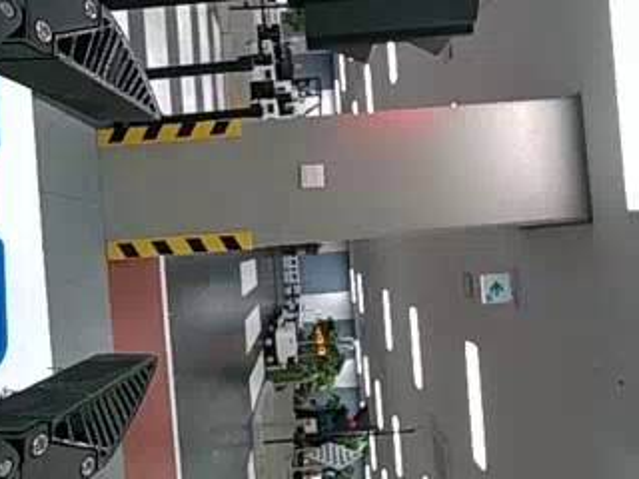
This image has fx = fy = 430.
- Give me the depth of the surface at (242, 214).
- 236.8 centimeters
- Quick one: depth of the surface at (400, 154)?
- 239.4 centimeters
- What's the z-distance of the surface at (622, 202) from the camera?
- 216.2 centimeters
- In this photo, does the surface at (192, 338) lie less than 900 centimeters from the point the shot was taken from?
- yes
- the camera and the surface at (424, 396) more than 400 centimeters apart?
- yes
